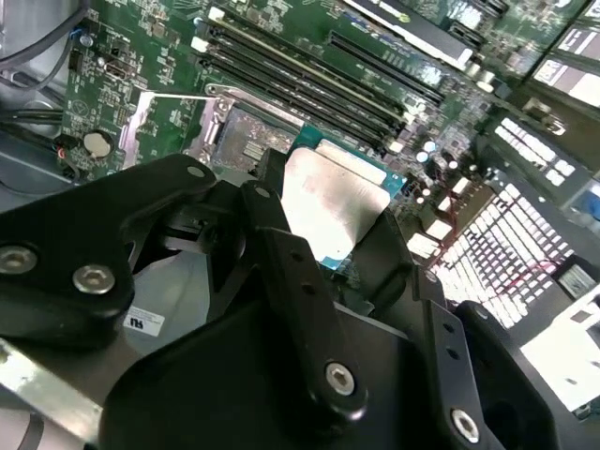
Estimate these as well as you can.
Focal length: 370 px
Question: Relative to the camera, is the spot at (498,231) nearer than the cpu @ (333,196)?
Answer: no

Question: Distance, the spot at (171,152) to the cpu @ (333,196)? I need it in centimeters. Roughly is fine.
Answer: 19 centimeters

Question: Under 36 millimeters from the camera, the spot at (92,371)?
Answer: no

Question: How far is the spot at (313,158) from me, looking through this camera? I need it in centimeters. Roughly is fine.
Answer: 14 centimeters

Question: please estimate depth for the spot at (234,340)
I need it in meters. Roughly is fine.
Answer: 0.07 meters

